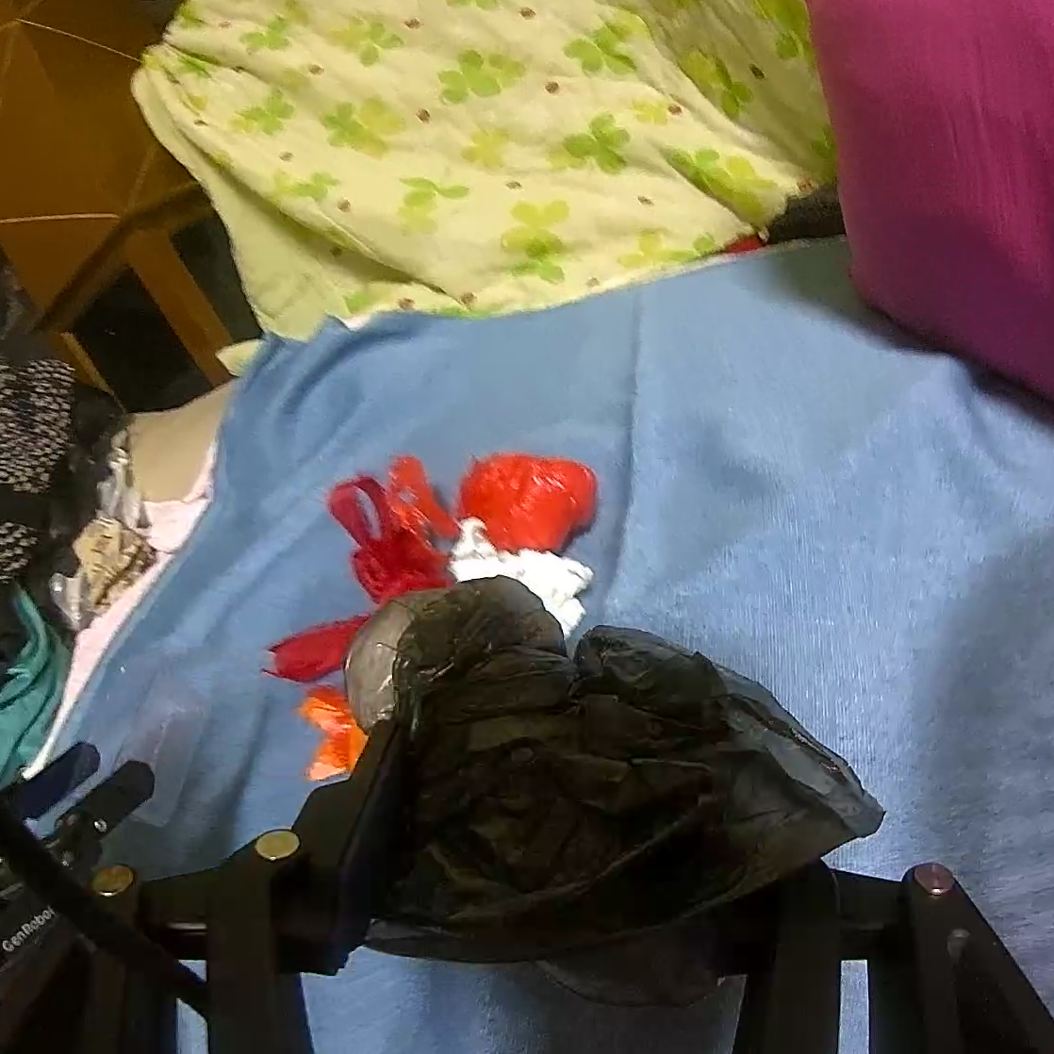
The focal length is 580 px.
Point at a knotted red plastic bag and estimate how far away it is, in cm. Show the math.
Location: (530, 501)
Edges: (459, 497), (593, 510)
Size in the image = √((593 - 459)² + (510 - 497)²) = 135 px
True size ≈ 6.5 cm
Depth = focal length × true size / size in the image = 580 × 6.5 / 135 = 27.9 cm
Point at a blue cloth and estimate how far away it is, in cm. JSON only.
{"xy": [954, 577], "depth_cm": 18.2}
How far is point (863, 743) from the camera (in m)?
0.161
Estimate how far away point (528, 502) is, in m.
0.261
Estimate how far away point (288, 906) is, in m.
0.069
